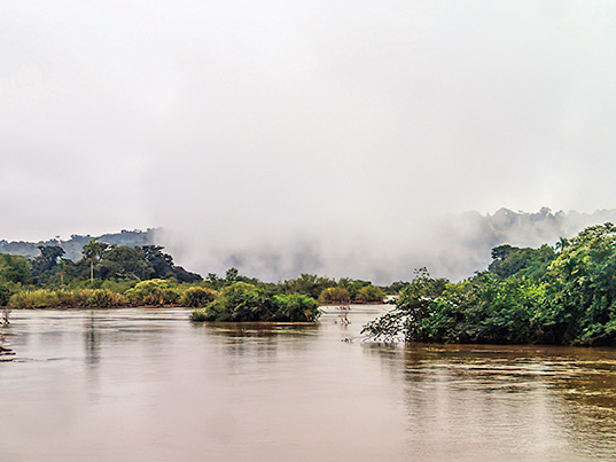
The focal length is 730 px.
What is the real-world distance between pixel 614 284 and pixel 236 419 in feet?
48.0

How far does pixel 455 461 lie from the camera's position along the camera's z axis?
7527 mm

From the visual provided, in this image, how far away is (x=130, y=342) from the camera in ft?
81.0

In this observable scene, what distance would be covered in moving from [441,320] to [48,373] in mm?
12477

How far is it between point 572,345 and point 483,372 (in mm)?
7674

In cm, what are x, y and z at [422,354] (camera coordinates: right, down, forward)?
(304, 329, 1959)

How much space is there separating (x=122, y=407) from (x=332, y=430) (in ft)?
11.5

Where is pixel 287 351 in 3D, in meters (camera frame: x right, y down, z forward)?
(-0.59, 3.42, 20.87)

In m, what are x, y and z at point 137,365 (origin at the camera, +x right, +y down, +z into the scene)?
(-3.99, 3.14, 17.06)

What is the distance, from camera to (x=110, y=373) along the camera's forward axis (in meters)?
15.3

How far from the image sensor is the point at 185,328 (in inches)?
1348

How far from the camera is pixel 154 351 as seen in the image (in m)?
21.1

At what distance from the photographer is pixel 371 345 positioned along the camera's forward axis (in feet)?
76.2

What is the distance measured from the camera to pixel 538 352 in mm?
19919

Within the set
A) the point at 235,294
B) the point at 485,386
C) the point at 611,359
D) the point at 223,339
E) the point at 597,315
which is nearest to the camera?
the point at 485,386

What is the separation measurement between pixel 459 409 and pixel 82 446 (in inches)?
206

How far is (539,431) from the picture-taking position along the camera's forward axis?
29.4ft

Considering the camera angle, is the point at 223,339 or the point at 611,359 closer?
the point at 611,359

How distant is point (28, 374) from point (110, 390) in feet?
10.5

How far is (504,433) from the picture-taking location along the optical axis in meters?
8.85

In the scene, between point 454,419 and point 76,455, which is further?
point 454,419

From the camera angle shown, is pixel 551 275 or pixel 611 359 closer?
pixel 611 359

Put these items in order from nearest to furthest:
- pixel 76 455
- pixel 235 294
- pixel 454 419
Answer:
1. pixel 76 455
2. pixel 454 419
3. pixel 235 294
